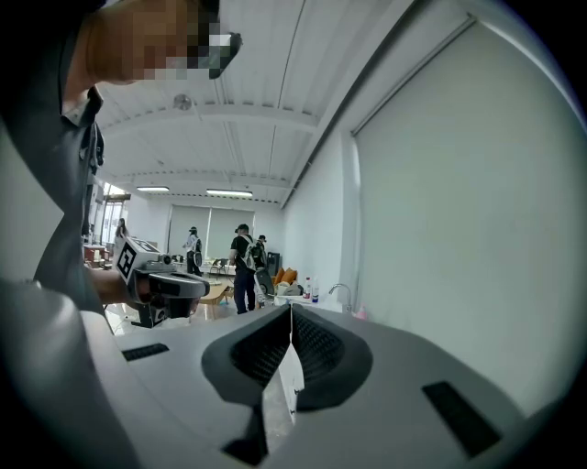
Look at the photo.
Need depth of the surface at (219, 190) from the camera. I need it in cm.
304.4 cm
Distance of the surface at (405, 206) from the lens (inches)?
28.5 in
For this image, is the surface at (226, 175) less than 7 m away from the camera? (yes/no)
yes
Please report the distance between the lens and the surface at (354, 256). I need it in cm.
116.1 cm
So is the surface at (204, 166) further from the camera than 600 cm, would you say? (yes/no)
no
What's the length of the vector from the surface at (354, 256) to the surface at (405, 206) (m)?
0.598 m
